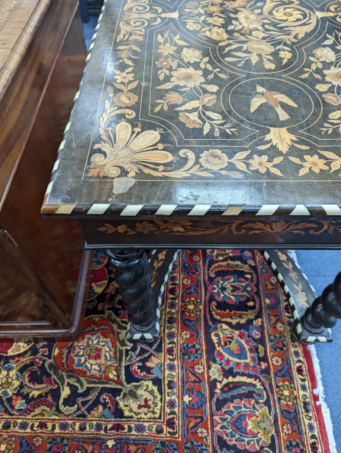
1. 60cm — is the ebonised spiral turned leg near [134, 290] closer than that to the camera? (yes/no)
no
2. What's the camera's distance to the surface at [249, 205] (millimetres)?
about 882mm
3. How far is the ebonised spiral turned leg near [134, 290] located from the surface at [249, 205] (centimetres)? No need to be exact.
about 48cm
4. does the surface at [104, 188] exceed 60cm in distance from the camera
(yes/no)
yes
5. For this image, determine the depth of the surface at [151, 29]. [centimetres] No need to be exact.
about 126cm
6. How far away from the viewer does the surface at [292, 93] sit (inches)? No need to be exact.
about 42in
